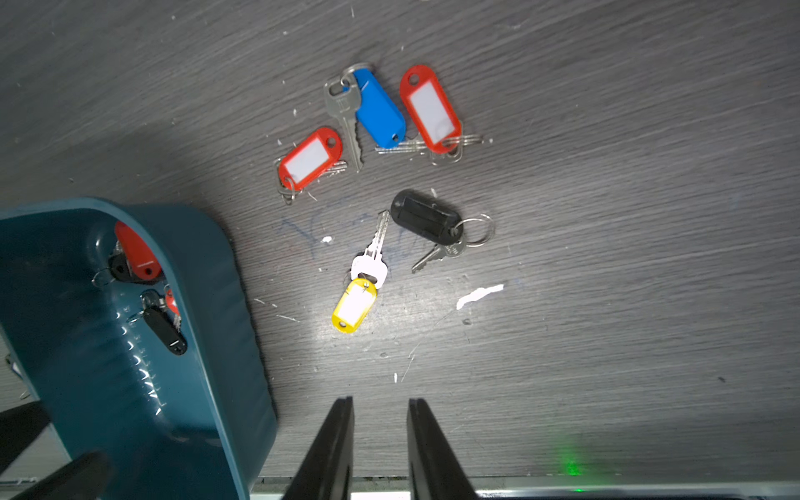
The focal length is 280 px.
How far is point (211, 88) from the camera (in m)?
0.193
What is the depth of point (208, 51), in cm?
18.6
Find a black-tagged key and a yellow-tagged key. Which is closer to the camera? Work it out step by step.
Black-tagged key: at (420, 214), depth ≈ 18.2 cm
Yellow-tagged key: at (356, 301), depth ≈ 20.7 cm
Comparison: 18.2 < 20.7
Closer to the camera: black-tagged key
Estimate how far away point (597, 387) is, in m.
0.192
